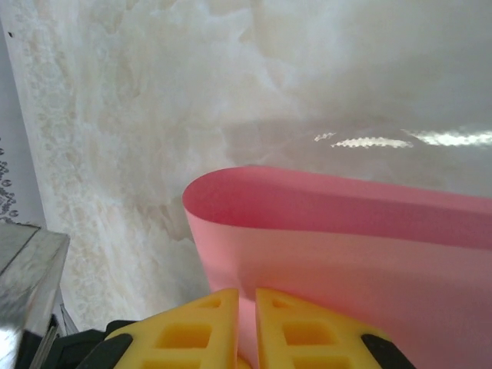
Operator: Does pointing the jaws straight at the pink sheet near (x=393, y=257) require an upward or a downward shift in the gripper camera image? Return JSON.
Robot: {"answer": "up"}
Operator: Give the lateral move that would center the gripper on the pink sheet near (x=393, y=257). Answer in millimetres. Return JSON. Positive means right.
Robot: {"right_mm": 32}
